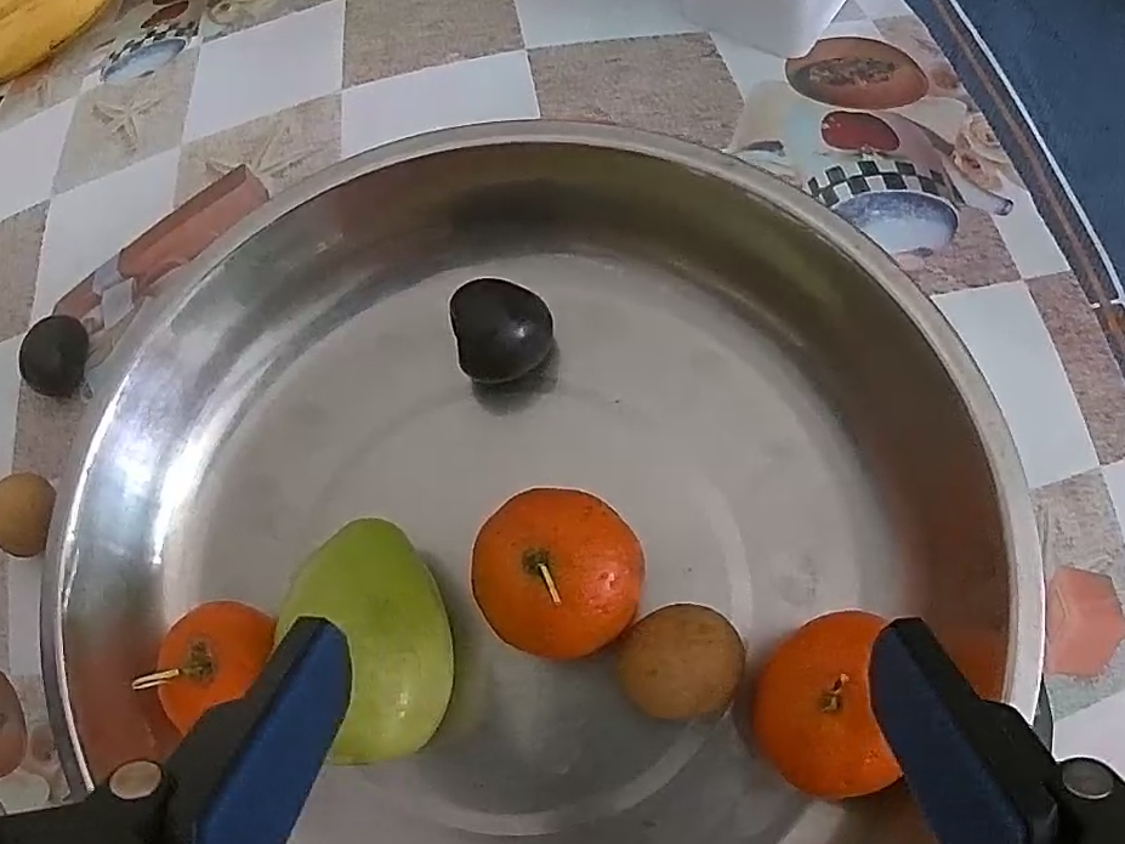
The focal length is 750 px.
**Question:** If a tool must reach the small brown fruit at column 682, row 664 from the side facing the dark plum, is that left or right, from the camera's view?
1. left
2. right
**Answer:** 1. left

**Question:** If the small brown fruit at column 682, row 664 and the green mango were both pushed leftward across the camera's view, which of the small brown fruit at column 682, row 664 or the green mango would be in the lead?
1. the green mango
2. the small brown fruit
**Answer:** 1. the green mango

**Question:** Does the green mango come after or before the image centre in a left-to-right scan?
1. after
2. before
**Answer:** 2. before

